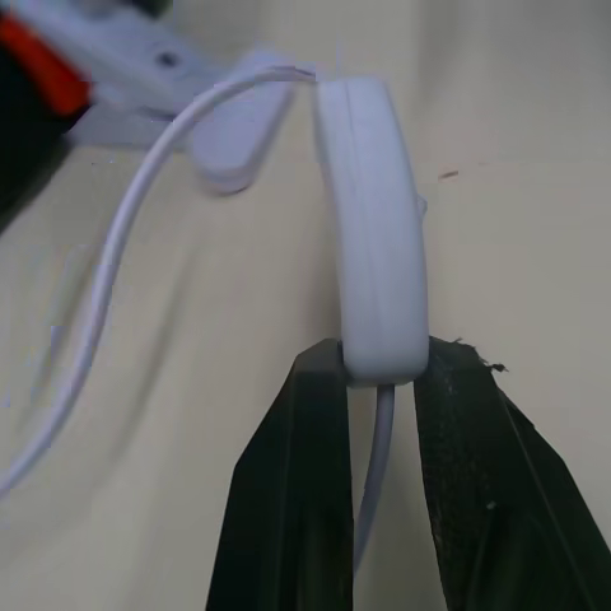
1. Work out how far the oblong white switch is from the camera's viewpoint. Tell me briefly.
It's about 8.0 centimeters away.
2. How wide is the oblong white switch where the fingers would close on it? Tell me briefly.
Close to 1.4 centimeters.
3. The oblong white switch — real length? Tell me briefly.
I'd say 5.3 centimeters.
